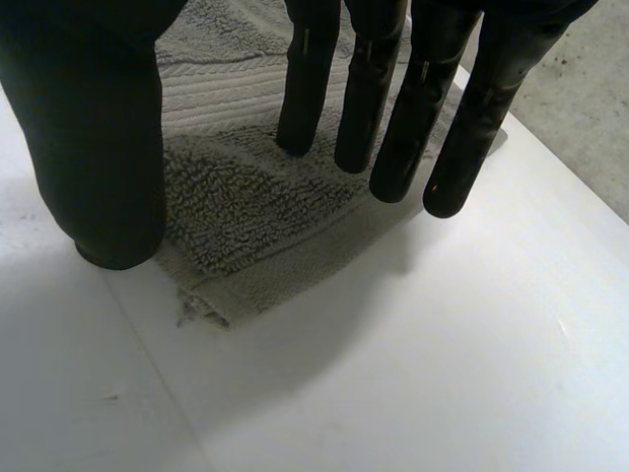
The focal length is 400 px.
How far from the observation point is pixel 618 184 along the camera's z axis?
1.517ft

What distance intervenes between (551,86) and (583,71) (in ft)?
0.113

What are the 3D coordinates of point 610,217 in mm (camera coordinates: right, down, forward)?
(326, -20, 439)

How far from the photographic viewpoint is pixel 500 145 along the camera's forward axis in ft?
1.366

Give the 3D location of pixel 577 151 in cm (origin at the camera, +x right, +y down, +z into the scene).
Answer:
(31.8, -10.2, 48.0)

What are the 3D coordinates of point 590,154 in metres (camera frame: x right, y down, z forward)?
(0.329, -0.097, 0.472)

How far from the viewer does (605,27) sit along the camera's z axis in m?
0.437

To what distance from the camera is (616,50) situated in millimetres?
436

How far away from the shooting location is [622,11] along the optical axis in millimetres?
425

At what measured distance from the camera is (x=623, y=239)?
0.422 meters

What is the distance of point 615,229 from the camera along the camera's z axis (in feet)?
1.400

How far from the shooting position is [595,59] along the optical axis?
44.9cm

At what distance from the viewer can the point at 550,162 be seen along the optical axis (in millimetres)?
456
